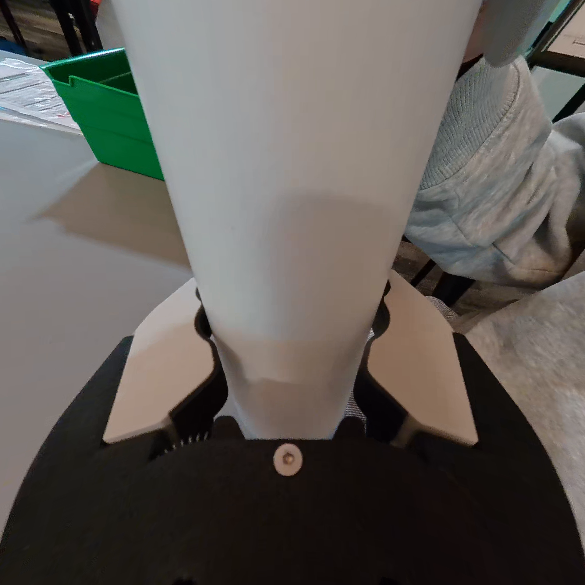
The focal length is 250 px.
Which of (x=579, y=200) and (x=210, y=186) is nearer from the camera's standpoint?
(x=210, y=186)

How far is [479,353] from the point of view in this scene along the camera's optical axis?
244 mm

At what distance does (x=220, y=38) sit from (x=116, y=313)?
24.0cm

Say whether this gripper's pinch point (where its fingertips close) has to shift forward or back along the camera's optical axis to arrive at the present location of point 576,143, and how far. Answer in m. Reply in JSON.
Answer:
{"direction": "forward", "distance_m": 0.073}

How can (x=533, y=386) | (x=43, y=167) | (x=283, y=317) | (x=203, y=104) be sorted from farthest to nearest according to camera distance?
1. (x=43, y=167)
2. (x=533, y=386)
3. (x=283, y=317)
4. (x=203, y=104)

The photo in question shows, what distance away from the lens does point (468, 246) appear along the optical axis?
8.98 inches

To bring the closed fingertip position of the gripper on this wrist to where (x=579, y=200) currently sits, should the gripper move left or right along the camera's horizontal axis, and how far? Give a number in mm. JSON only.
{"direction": "right", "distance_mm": 263}

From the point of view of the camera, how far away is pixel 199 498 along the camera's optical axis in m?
0.045

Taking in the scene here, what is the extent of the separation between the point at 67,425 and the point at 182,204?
6.2 cm

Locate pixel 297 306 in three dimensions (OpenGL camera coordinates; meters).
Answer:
(0.002, -0.004, -0.074)

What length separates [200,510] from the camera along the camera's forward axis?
0.043 meters

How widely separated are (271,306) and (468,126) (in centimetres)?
17.9

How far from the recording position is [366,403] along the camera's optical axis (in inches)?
2.83

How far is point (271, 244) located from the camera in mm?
62

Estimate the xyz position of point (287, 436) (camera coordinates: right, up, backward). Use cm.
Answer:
(-0.3, -7.1, -12.1)

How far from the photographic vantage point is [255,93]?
4.3 cm

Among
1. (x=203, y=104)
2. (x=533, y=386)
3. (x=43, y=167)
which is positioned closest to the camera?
(x=203, y=104)

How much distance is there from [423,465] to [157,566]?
0.161ft

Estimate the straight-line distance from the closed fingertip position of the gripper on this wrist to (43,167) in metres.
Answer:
0.400

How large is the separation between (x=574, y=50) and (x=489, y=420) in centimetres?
82.4

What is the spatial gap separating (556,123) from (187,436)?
15.50 inches

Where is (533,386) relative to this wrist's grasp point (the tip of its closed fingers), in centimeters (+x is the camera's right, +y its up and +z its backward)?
(20.1, -8.7, -5.9)

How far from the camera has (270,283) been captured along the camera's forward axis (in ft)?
0.226

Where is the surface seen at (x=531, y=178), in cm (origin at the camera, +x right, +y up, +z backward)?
(20.0, 9.5, -20.5)

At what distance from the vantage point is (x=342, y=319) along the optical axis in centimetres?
8.3

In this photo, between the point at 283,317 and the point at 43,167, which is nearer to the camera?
the point at 283,317
